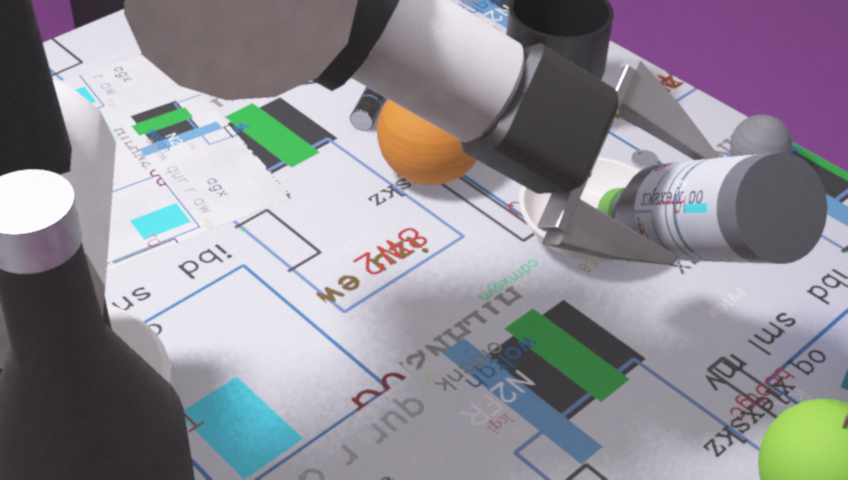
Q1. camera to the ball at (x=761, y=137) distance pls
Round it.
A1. roughly 85 centimetres

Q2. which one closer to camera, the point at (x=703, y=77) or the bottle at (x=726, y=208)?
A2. the bottle at (x=726, y=208)

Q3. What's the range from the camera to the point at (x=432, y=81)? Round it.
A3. roughly 58 centimetres

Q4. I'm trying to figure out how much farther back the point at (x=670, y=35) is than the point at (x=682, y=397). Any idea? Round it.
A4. roughly 177 centimetres

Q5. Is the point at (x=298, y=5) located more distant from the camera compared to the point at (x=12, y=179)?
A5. yes

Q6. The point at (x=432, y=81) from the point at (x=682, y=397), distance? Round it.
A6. roughly 27 centimetres

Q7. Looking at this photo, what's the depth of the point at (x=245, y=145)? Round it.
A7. roughly 89 centimetres

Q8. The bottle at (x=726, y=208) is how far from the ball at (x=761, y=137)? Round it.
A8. roughly 29 centimetres

